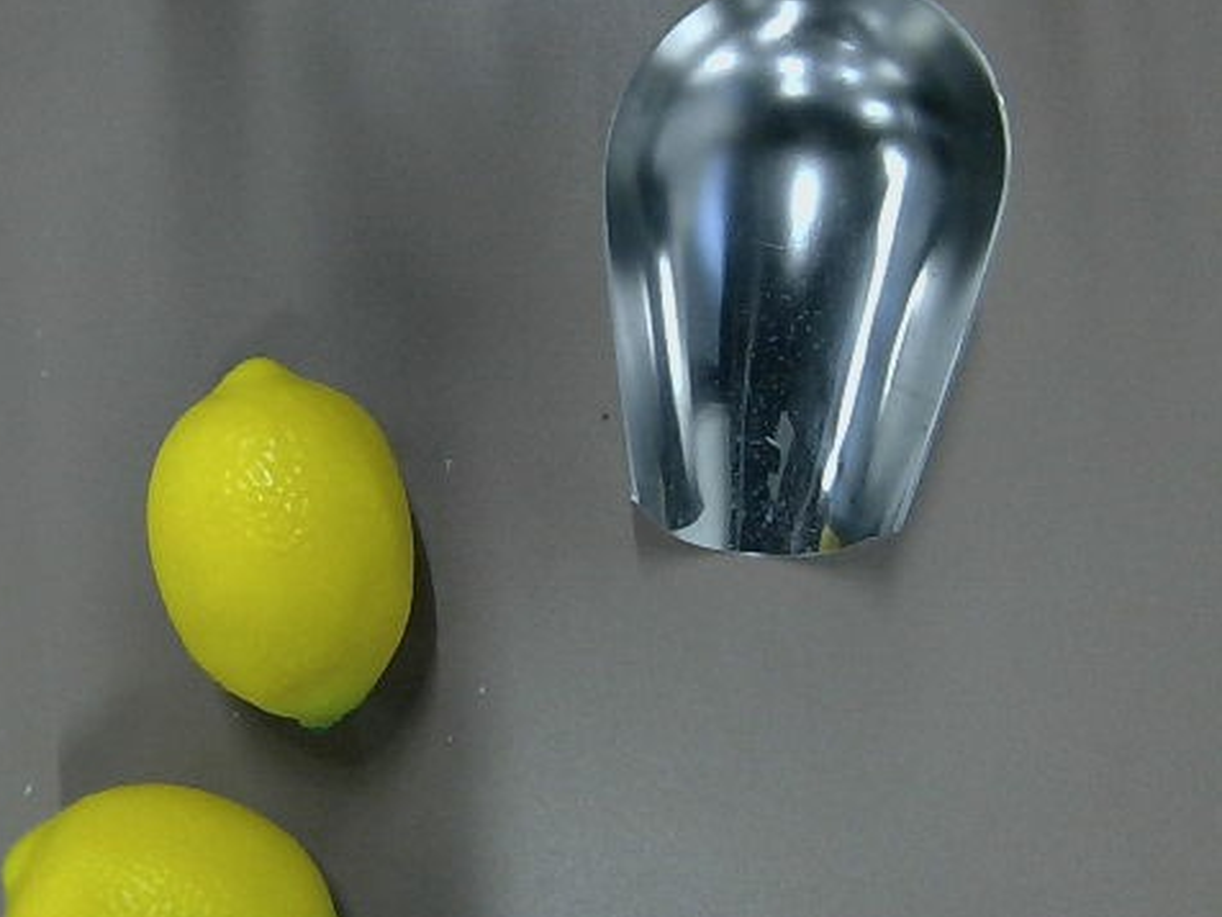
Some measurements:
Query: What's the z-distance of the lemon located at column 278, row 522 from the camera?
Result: 276 mm
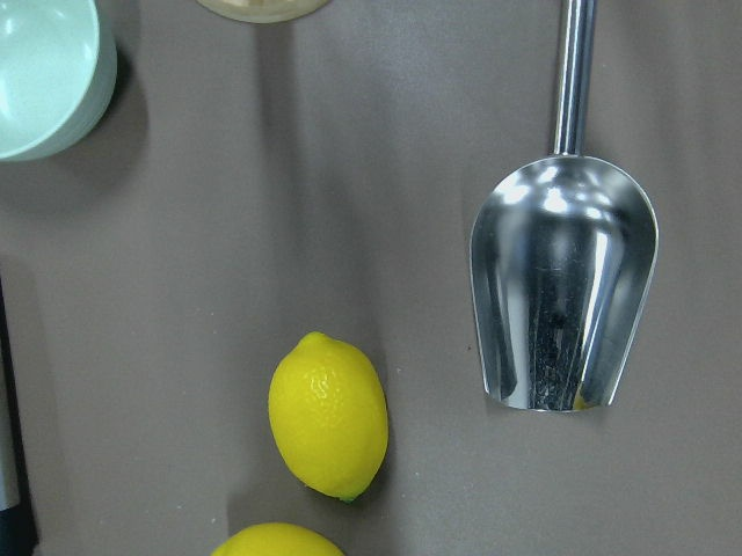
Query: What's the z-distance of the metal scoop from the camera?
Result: 290 mm
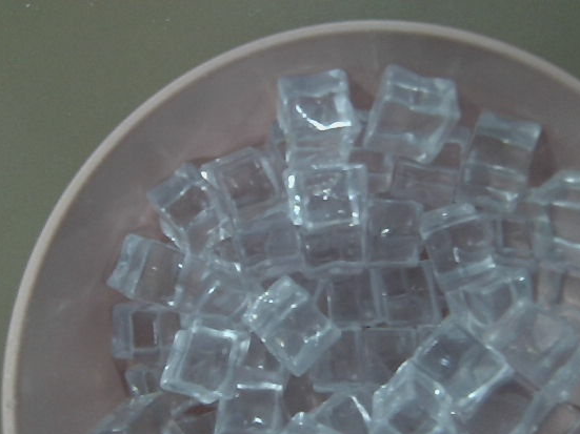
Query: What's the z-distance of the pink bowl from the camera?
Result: 143 mm
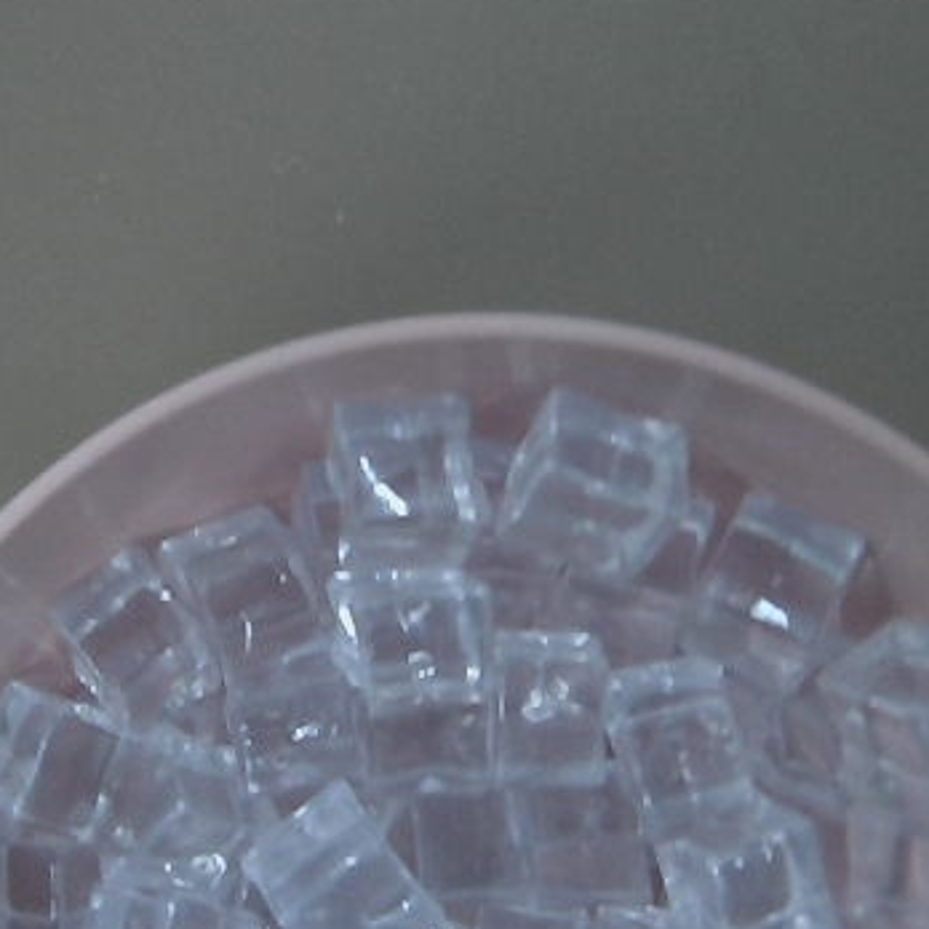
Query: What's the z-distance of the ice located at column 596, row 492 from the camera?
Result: 198 mm
